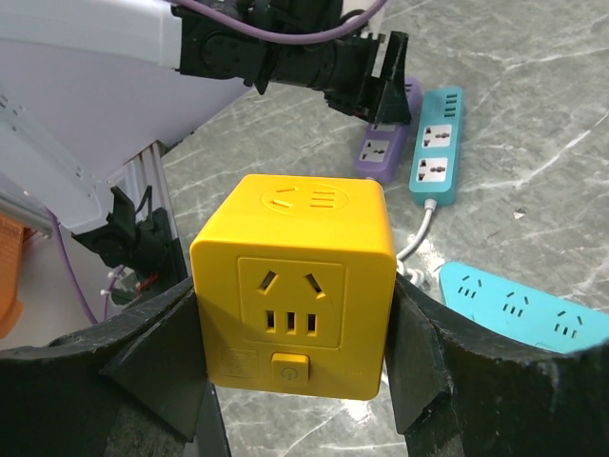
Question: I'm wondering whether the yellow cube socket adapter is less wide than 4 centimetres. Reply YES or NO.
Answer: NO

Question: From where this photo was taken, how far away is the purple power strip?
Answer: That's 48.8 centimetres.

